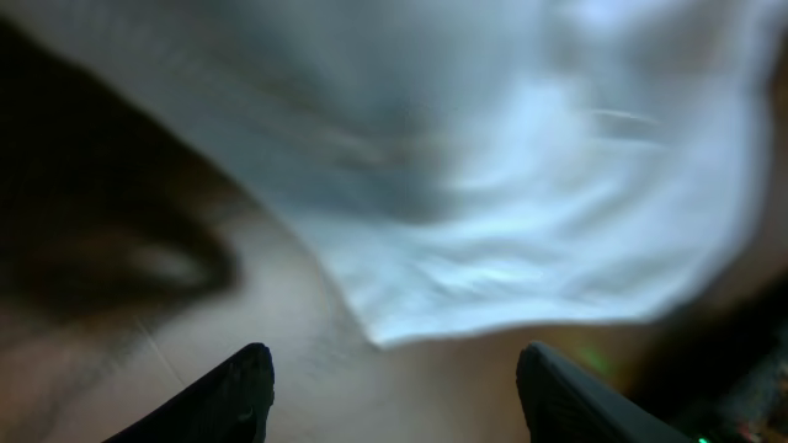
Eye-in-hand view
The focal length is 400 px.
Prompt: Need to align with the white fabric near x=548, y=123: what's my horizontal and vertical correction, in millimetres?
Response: right by 56 mm; up by 41 mm

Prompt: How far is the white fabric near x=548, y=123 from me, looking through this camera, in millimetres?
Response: approximately 144 mm

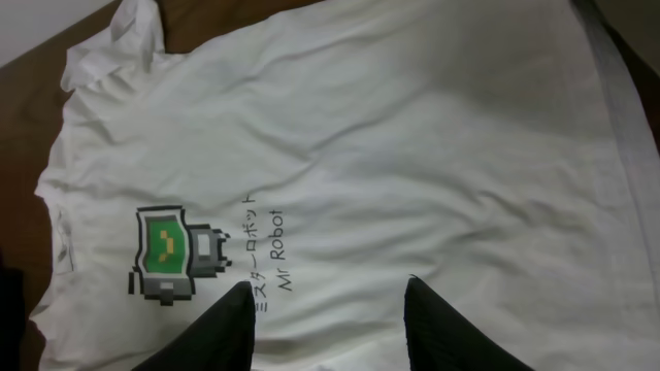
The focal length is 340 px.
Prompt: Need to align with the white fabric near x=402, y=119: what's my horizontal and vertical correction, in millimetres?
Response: right by 62 mm; up by 4 mm

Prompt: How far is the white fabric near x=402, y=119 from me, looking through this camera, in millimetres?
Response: approximately 281 mm

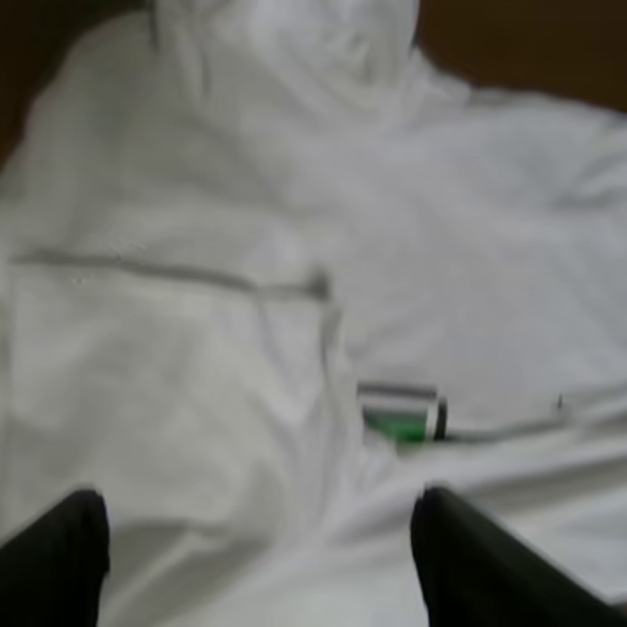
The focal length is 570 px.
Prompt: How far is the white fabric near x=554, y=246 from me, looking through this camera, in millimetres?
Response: approximately 344 mm

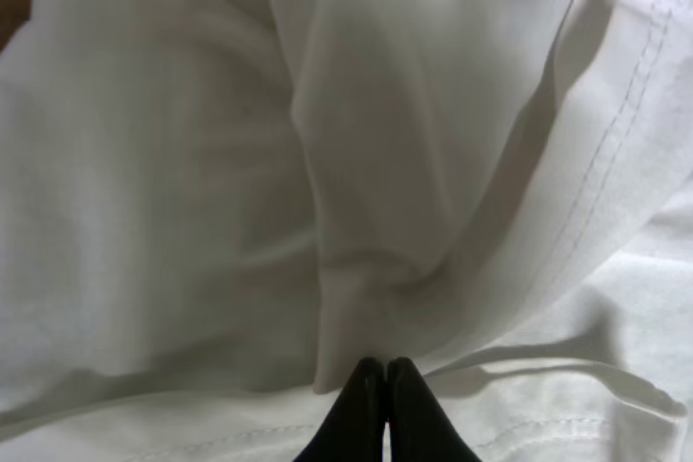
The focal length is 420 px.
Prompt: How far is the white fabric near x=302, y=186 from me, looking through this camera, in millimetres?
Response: approximately 106 mm

